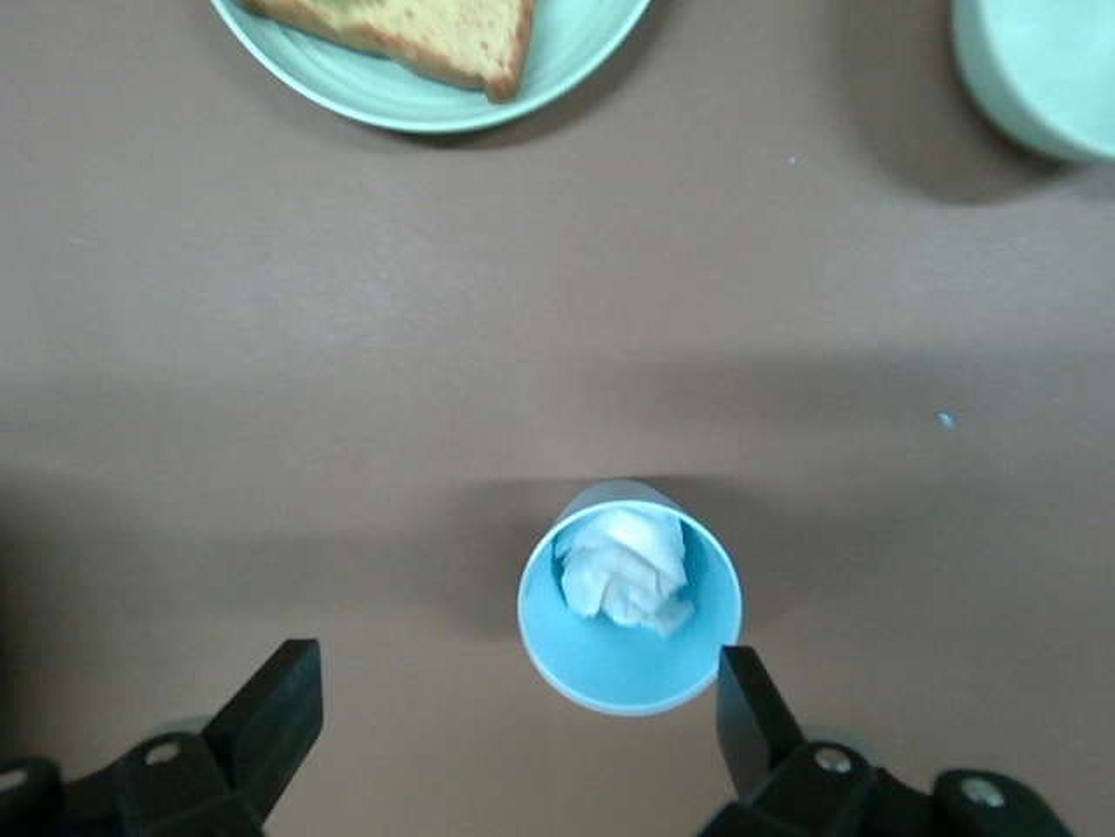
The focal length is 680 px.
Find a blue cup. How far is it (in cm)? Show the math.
Position in the image: (614, 670)
Edge pixels: (563, 695), (694, 520)
Apparent size = sqrt((694 - 563)^2 + (695 - 520)^2) = 219 px
Real size: about 8.7 cm
Depth = focal length * real size / apparent size = 680 * 8.7 / 219 = 27.0 cm
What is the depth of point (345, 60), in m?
0.28
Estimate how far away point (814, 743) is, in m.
0.11
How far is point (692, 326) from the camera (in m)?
0.30
